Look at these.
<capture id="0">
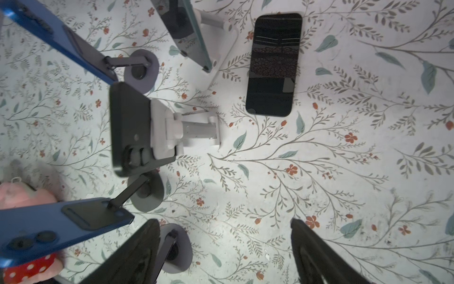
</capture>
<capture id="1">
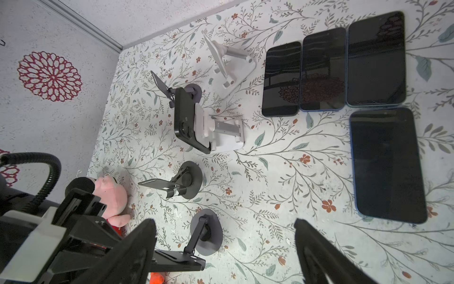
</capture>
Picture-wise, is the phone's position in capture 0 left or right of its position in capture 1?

left

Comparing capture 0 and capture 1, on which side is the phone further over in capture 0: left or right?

left

